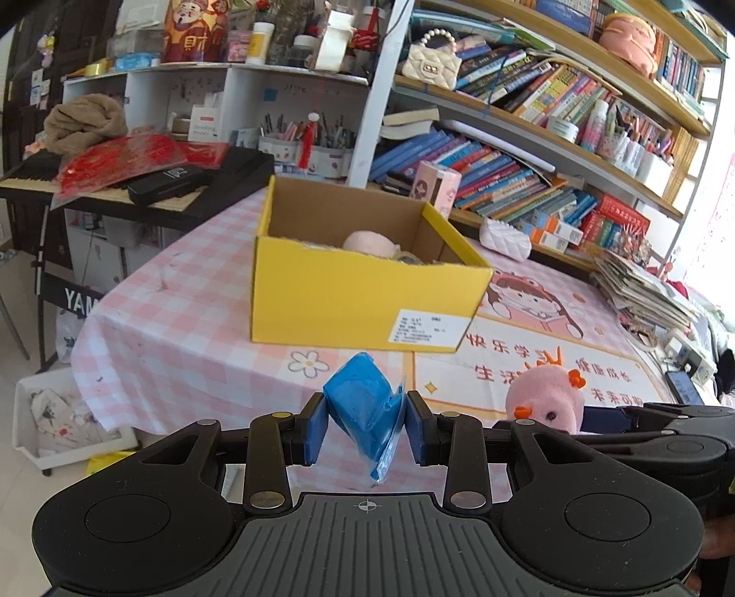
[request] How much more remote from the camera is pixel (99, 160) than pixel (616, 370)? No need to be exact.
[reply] Something like 11 centimetres.
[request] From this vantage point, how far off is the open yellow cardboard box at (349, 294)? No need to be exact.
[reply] The open yellow cardboard box at (349, 294) sits about 31 centimetres away.
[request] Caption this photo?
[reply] A gripper holds a crumpled blue item in front of a table in a cluttered room full of books.
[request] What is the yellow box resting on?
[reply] A table with a checked cover
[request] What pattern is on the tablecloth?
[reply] It has a pink and white checked pattern.
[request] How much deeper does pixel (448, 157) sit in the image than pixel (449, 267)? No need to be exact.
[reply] By about 46 centimetres.
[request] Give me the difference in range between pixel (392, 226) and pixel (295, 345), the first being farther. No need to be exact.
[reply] Roughly 15 centimetres.
